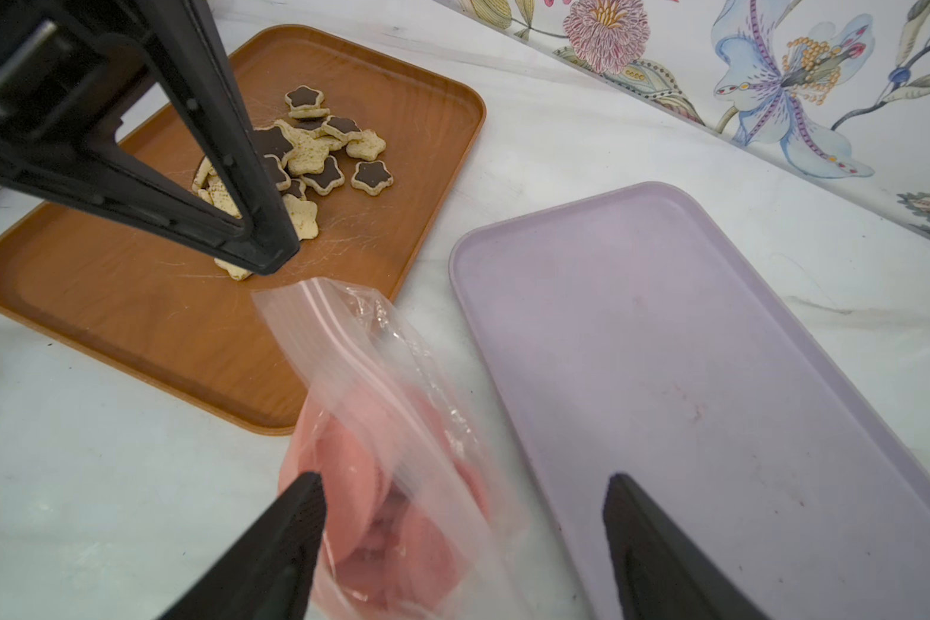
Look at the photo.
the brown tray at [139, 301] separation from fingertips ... 239 mm.
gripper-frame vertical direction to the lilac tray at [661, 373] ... Down.
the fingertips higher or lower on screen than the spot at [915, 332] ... Lower.
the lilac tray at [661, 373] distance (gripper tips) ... 207 mm.
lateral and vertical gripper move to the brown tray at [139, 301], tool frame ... Left 193 mm, down 29 mm.
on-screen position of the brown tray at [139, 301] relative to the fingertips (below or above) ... Above.
